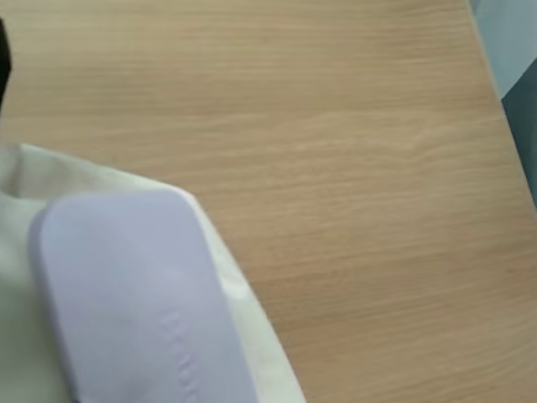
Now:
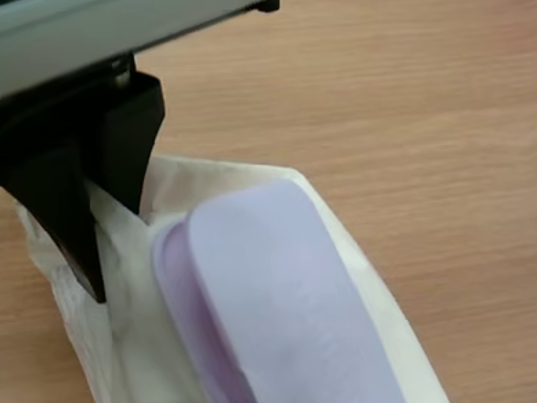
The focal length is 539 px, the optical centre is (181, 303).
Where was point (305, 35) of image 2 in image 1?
[192, 20]
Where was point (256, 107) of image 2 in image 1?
[138, 91]
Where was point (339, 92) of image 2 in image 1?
[227, 82]
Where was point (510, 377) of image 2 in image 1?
[395, 380]
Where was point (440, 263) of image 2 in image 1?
[328, 264]
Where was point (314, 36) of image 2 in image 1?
[202, 22]
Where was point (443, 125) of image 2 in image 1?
[331, 123]
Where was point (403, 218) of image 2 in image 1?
[291, 216]
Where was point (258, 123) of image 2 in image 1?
[139, 109]
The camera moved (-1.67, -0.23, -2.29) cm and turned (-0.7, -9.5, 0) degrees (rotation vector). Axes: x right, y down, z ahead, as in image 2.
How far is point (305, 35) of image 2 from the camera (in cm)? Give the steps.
Same point in image 1: (192, 20)
Lens distortion: small
With the camera's turn undone = (192, 20) rotated by (0.7, 9.5, 0) degrees = (283, 6)
Parallax in y = 6 - 35 = -29 px
Pixels from centre = 6 - 303 = -297 px
Depth = (focal length * move down - pixels from centre * move ahead) / parallax = (539 * (-0.23) - (-297) * (-2.29)) / (-29) = (-123.97 - 680.13) / (-29) = -804.1 / (-29) = 27.7 cm
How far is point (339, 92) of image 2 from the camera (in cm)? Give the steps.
Same point in image 1: (227, 82)
Lens distortion: small
With the camera's turn undone = (227, 82) rotated by (0.7, 9.5, 0) degrees = (320, 68)
Parallax in y = 68 - 92 = -24 px
Pixels from centre = 68 - 303 = -235 px
Depth = (focal length * move down - pixels from centre * move ahead) / parallax = (539 * (-0.23) - (-235) * (-2.29)) / (-24) = (-123.97 - 538.15) / (-24) = -662.12 / (-24) = 27.6 cm
